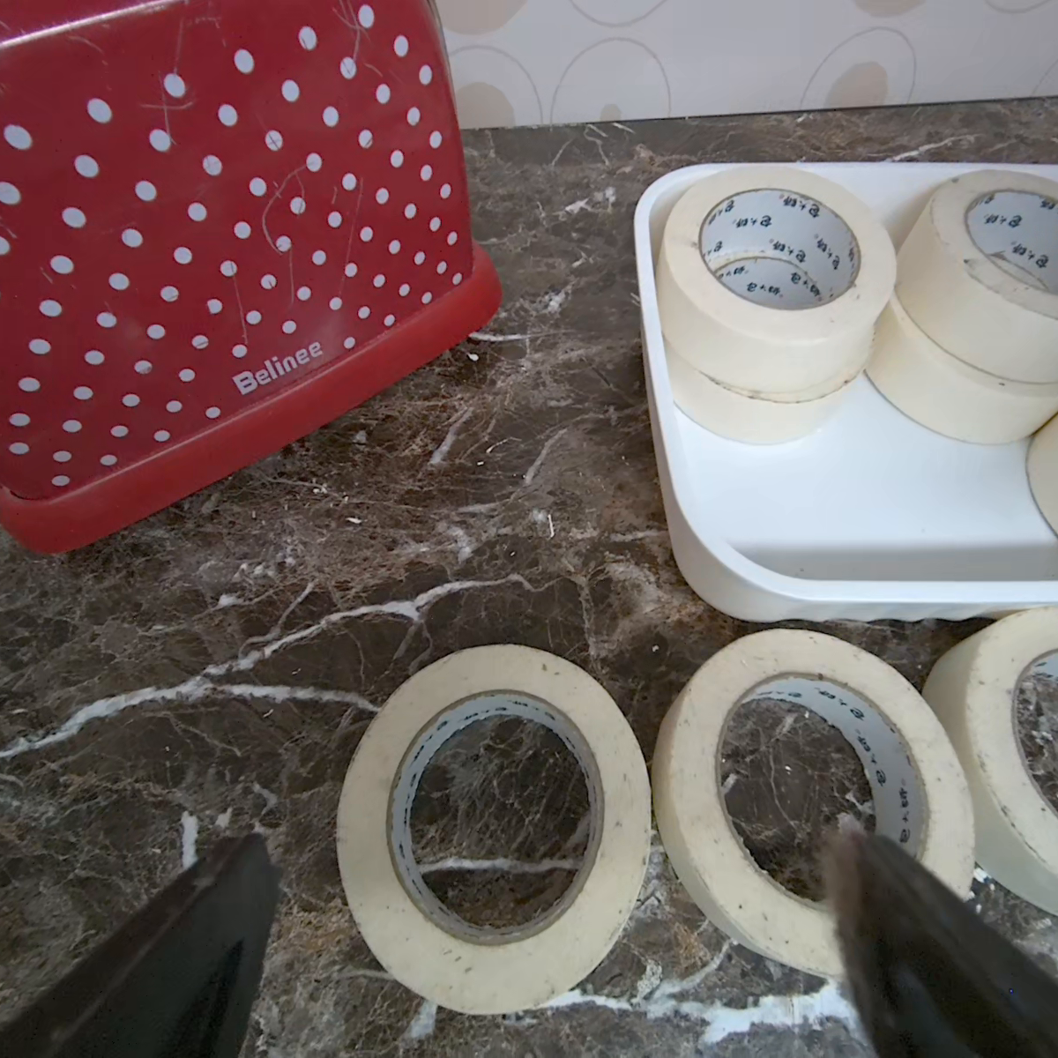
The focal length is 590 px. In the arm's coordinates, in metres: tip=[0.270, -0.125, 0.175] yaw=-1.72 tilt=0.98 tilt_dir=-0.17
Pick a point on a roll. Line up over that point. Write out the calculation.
Roll: pixel (480, 972)
Going straight down, the gripper lands at: (540, 875)
Gap right in the image ~ -0.019 m
Gap up in the image ~ -0.027 m
Image right, in the arm's axes = (cos(yaw), sin(yaw)) = (cos(-1.72), sin(-1.72)) = (-0.149, -0.989)
Image up, in the arm's axes = (-sin(yaw), cos(yaw)) = (0.989, -0.149)
Move = gap right * image right + gap up * image up = -0.019 * (-0.149, -0.989) + (-0.027) * (0.989, -0.149) = (-0.024, 0.023) m
Target = tip + move = (0.270, -0.125) + (-0.024, 0.023) = (0.246, -0.102) m
Distance to move = sqrt((-0.024)**2 + 0.023**2) = 0.033 m
Already lined up (within 0.02 m)? 0.033 >= 0.02, so no
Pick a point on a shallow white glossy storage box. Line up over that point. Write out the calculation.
Shallow white glossy storage box: pixel (874, 519)
Going straight down, the gripper lands at: (540, 875)
Gap right in the image ~ 0.179 m
Gap up in the image ~ 0.157 m
Image right, in the arm's axes = (cos(yaw), sin(yaw)) = (cos(-1.72), sin(-1.72)) = (-0.149, -0.989)
Image up, in the arm's axes = (-sin(yaw), cos(yaw)) = (0.989, -0.149)
Move = gap right * image right + gap up * image up = 0.179 * (-0.149, -0.989) + 0.157 * (0.989, -0.149) = (0.129, -0.200) m
Target = tip + move = (0.270, -0.125) + (0.129, -0.200) = (0.399, -0.325) m
Distance to move = sqrt(0.129**2 + (-0.200)**2) = 0.238 m
Already lined up (within 0.02 m)? 0.238 >= 0.02, so no
